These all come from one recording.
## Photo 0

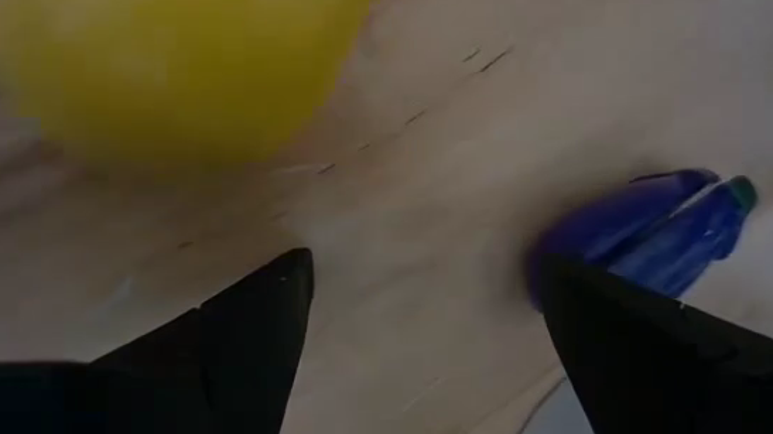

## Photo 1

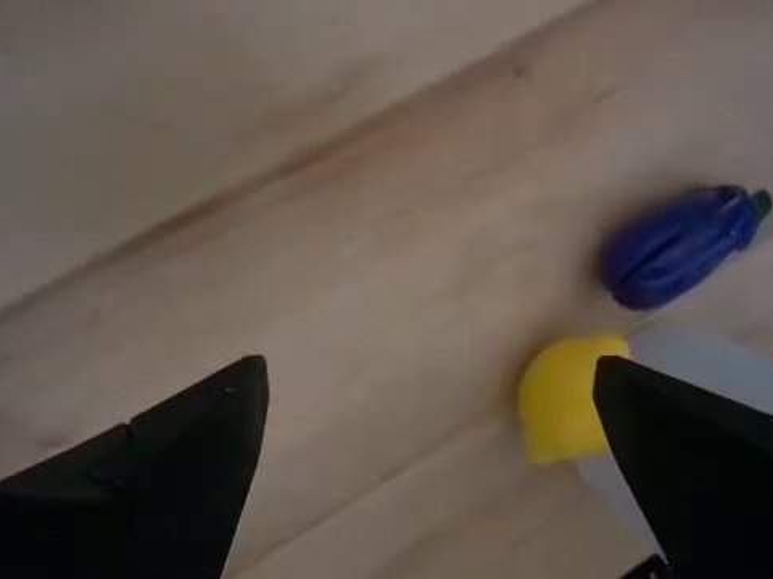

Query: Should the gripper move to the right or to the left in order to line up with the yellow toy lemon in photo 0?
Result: left
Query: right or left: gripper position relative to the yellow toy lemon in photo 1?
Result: left
